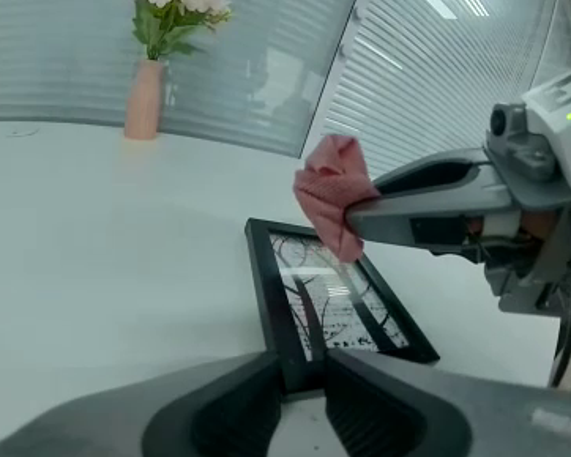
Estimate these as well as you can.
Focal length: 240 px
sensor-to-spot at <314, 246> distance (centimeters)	21.4
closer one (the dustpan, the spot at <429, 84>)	not found
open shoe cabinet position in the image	can't see any open shoe cabinet
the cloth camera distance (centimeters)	15.6
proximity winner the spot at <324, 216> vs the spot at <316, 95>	spot at <324, 216>
